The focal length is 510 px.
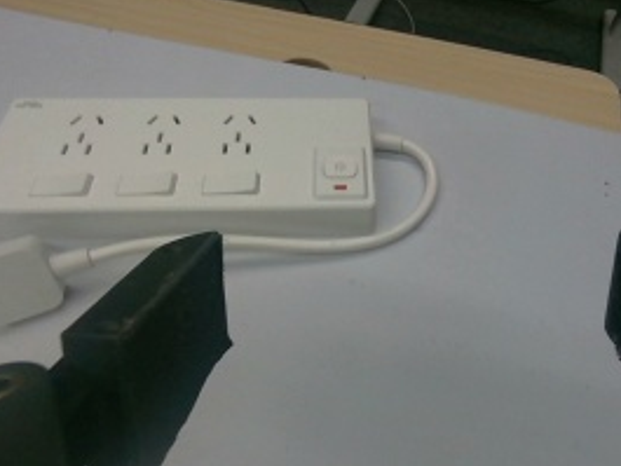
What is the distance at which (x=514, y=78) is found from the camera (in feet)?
1.296

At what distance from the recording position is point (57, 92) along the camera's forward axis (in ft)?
1.196

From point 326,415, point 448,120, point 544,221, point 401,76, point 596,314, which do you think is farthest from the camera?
point 401,76

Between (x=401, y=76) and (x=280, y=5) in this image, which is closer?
(x=401, y=76)

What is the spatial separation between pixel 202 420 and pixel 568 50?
155.3 cm

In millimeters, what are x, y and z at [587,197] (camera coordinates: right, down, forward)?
(169, -22, 294)

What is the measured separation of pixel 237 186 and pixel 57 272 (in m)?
0.095

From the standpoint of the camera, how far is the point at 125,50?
39.1 centimetres

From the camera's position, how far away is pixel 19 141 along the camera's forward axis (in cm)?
30.3

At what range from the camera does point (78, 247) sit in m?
0.289

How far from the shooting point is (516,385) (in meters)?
0.232

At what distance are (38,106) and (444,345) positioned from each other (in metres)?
0.270

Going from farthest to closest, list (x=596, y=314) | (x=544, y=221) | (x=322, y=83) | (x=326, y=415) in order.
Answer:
(x=322, y=83), (x=544, y=221), (x=596, y=314), (x=326, y=415)

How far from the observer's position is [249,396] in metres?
0.237

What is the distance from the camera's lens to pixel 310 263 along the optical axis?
0.908 feet

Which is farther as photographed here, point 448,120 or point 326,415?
point 448,120

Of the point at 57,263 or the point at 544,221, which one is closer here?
the point at 57,263

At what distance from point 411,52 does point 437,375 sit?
0.284 meters

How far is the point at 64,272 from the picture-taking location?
25.9cm

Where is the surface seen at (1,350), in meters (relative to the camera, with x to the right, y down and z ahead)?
(-0.144, 0.055, 0.257)

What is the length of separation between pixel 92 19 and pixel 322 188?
30.6 centimetres

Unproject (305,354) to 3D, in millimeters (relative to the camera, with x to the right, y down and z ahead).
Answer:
(-2, 59, 247)
